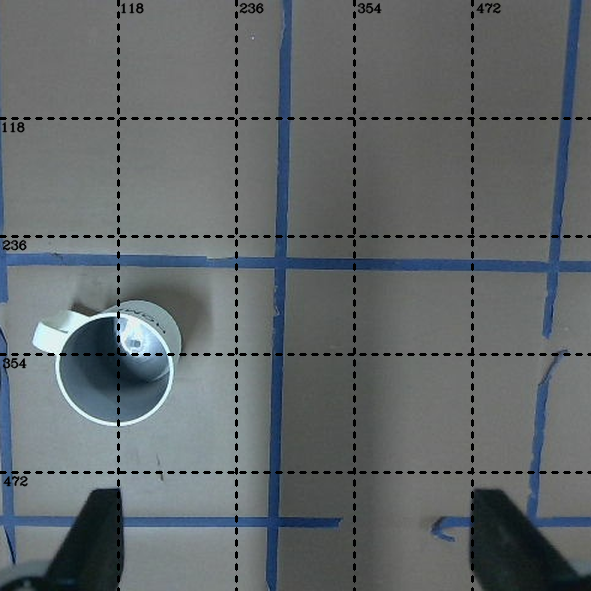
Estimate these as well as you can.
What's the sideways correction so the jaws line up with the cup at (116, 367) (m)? 0.13 left
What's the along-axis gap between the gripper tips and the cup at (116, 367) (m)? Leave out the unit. 0.34
